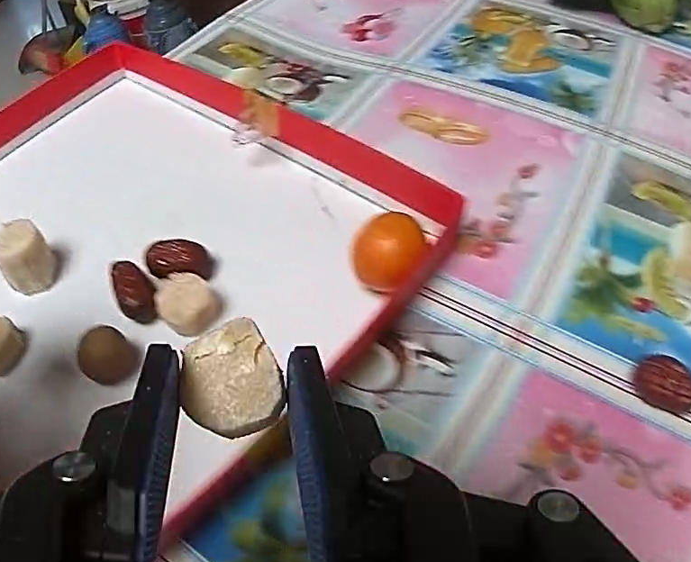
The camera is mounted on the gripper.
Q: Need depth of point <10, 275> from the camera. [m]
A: 0.209 m
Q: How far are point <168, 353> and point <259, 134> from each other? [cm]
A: 19.4 cm
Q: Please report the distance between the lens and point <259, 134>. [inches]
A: 11.1 in
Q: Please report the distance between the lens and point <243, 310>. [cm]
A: 22.1 cm
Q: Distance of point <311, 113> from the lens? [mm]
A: 314 mm
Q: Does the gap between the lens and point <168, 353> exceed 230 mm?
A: no
